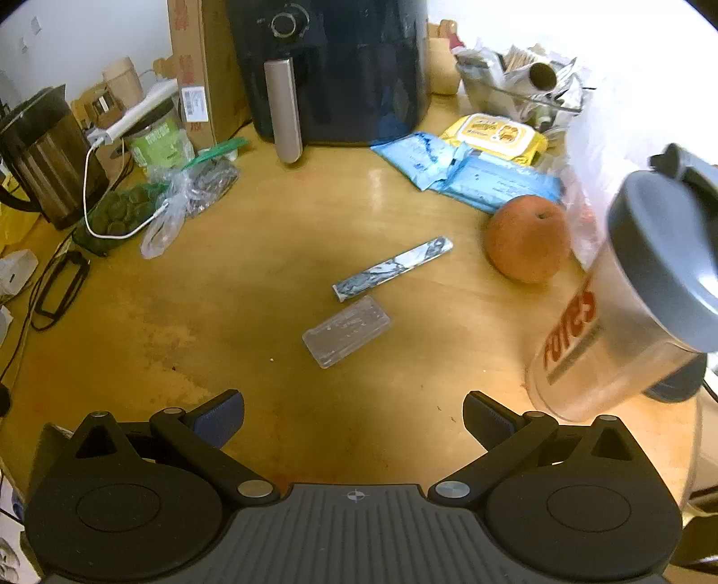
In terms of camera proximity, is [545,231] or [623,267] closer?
[623,267]

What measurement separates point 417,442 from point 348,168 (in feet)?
1.07

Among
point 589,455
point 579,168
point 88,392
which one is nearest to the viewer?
point 589,455

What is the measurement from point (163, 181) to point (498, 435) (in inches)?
19.45

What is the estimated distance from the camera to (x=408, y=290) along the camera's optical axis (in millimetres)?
289

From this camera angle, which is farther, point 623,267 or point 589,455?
point 623,267

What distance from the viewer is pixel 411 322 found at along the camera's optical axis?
27.1cm

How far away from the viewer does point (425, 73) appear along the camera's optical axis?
0.38m

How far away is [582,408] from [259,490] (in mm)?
210

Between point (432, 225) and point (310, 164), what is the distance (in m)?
0.19

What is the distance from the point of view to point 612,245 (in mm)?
109

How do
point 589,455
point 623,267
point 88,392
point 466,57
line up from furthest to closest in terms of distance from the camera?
point 466,57 > point 88,392 > point 623,267 > point 589,455

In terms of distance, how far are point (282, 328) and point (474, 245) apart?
196 mm

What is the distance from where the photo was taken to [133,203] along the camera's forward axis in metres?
0.37

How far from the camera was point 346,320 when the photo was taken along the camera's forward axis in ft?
0.90

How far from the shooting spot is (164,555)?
0.04m

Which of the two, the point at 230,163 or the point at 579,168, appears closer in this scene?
the point at 579,168

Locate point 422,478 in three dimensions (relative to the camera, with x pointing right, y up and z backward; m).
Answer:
(0.046, -0.113, -0.207)

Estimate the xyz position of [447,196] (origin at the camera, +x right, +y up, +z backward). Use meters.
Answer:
(0.103, 0.128, -0.350)

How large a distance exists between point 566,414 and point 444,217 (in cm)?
22.6

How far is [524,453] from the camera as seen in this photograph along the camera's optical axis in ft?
0.22

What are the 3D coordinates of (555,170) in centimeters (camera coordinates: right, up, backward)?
(22.8, 16.0, -30.9)

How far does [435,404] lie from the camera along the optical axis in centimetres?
23.4
